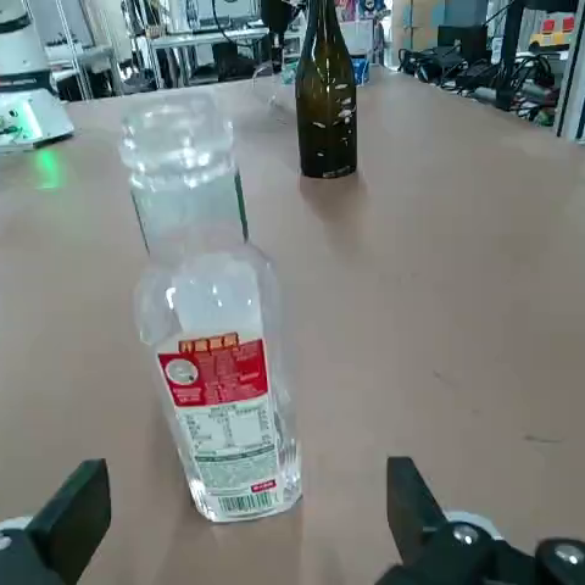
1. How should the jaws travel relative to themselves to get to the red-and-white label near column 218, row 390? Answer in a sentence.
For the tool tip to get to the red-and-white label near column 218, row 390, move it 1.6 centimeters left, 1.1 centimeters up and 4.0 centimeters forward.
